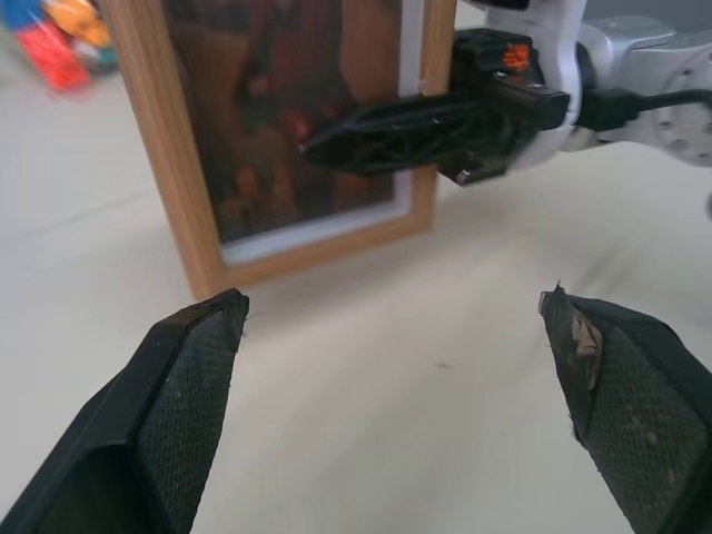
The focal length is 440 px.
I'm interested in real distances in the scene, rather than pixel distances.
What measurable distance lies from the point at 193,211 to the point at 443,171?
10.9 centimetres

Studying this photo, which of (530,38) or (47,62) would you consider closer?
(530,38)

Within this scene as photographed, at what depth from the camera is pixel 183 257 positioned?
175mm

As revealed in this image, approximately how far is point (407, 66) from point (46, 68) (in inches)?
15.06

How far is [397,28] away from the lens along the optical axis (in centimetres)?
15.7

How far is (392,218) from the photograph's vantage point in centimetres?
20.2

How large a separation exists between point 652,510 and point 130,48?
16.2 centimetres

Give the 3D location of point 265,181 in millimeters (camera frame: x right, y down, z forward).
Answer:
(-35, -34, 170)

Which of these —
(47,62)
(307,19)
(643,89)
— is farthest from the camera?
(47,62)

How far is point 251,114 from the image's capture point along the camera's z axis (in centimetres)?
15.3

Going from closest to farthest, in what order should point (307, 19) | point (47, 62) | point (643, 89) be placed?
point (307, 19) → point (643, 89) → point (47, 62)

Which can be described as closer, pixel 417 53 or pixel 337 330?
pixel 417 53

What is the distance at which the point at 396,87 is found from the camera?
0.556 ft

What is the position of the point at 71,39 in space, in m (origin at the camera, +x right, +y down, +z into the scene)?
(-0.252, -0.204, 0.384)

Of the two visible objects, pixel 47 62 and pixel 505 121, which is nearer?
pixel 505 121

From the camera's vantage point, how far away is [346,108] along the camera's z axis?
0.17 metres

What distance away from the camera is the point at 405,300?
26.8 cm

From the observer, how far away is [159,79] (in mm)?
133

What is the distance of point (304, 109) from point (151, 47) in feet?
0.17

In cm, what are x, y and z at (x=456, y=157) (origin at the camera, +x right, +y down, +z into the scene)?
(4.3, -4.8, 18.7)

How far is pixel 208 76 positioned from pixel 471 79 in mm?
101

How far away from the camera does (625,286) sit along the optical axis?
0.30 metres

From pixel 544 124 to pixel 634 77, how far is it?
0.08 meters
